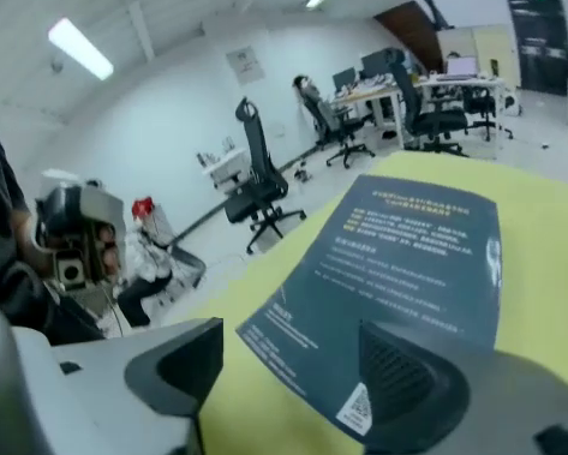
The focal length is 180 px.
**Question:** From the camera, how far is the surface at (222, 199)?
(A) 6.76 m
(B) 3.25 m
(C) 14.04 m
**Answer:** B

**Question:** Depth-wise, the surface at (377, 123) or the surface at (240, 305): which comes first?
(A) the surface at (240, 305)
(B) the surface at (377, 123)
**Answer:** A

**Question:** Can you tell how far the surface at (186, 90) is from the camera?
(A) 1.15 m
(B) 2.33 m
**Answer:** B

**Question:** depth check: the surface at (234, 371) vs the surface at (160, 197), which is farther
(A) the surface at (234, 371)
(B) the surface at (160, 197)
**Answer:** B

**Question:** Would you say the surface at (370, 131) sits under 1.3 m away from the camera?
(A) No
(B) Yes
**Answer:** A

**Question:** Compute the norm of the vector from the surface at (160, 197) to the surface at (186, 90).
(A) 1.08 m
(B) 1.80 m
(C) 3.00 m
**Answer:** B

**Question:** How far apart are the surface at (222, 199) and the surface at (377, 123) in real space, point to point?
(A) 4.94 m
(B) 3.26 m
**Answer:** B

